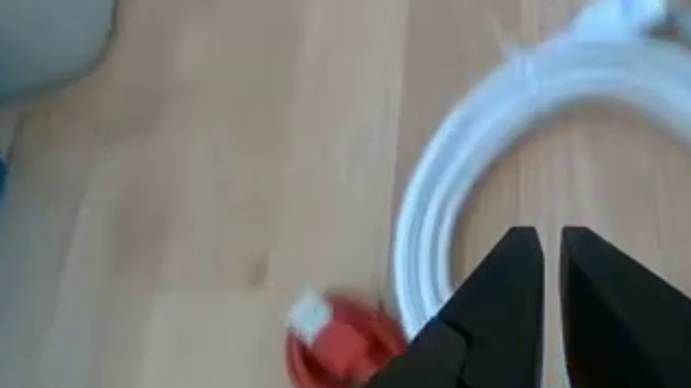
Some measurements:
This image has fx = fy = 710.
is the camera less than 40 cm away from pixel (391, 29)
Yes
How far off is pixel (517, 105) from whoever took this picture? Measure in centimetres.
24
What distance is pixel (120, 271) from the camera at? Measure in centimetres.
30
